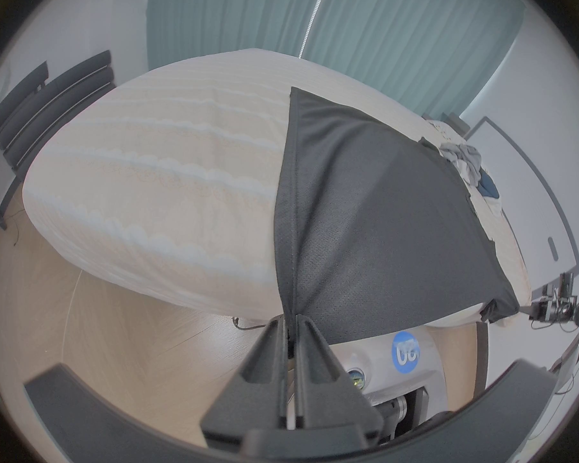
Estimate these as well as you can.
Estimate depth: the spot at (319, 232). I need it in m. 0.145 meters.
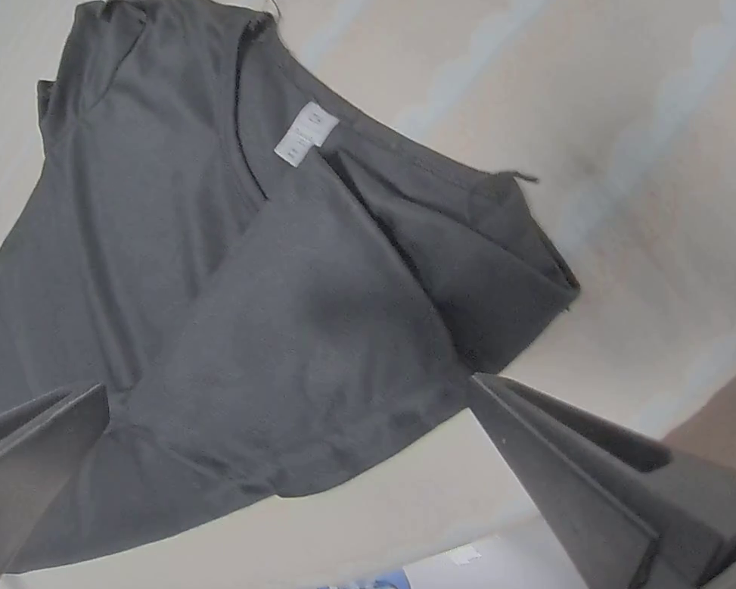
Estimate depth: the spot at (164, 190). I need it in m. 0.213 meters.
